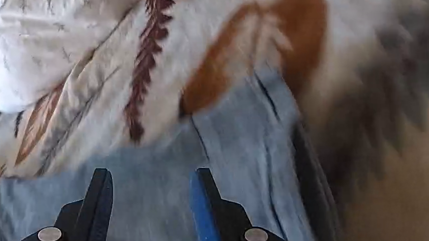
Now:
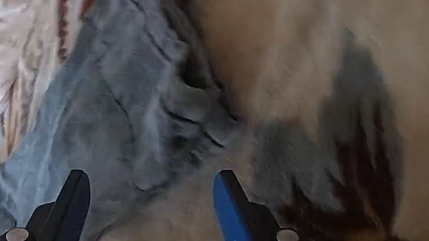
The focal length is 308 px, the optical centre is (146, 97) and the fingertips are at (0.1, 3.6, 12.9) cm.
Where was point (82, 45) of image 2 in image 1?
[177, 152]
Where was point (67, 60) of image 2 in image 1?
[146, 149]
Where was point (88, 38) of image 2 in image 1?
[188, 149]
